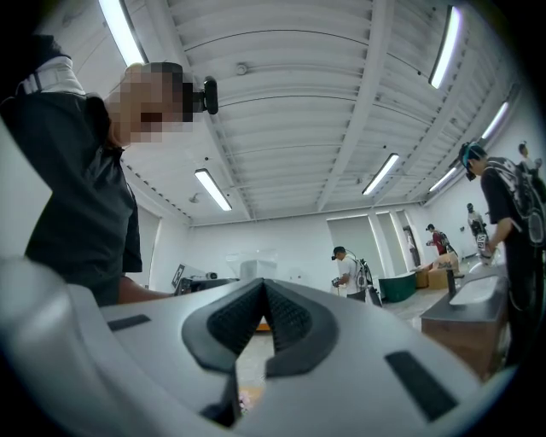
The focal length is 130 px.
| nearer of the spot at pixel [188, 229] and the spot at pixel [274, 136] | spot at pixel [274, 136] |
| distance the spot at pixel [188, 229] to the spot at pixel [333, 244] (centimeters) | 438 |
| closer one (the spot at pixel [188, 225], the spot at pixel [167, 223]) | spot at pixel [167, 223] |
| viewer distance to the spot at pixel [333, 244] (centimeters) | 326 |
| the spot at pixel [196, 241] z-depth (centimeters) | 355 |
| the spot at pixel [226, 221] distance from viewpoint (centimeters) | 360 |
